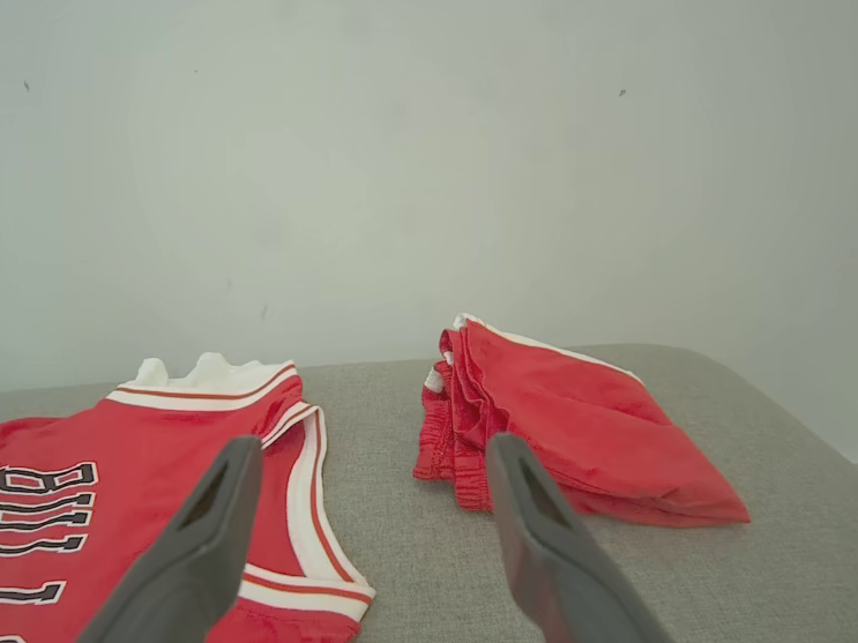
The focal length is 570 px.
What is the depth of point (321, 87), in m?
0.521
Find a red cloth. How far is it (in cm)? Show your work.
Position in the image: (514, 386)
Endpoints: (423, 397), (744, 506)
Size in pixels = √((744 - 423)² + (506 - 397)²) = 339 px
True size ≈ 18.9 cm
Distance = focal length · true size / size in pixels = 570 · 18.9 / 339 = 31.8 cm
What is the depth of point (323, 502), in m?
0.318
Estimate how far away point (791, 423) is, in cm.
41.2
